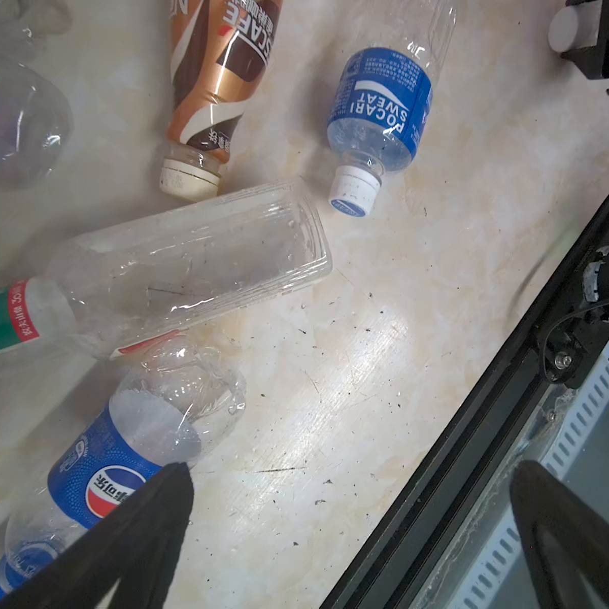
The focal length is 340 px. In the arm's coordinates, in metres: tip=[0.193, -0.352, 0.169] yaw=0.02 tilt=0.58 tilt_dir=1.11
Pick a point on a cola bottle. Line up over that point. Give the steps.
Cola bottle: at (93, 475)
Spot straight below the gripper: (281, 375)
Offset right in the image ≈ -0.096 m
Offset up in the image ≈ -0.029 m
Image right, in the arm's axes = (cos(yaw), sin(yaw)) = (cos(0.02), sin(0.02)) = (1.000, 0.020)
Image up, in the arm's axes = (-sin(yaw), cos(yaw)) = (-0.020, 1.000)
Move = offset right · image right + offset up · image up = -0.096 · (1.000, 0.020) + (-0.029) · (-0.020, 1.000) = (-0.095, -0.031) m
Target = tip + move = (0.193, -0.352) + (-0.095, -0.031) = (0.098, -0.383) m
Length of the move = √((-0.095)² + (-0.031)²) = 0.100 m
Lined up before moving (within 0.02 m)? 0.100 ≥ 0.02, so no
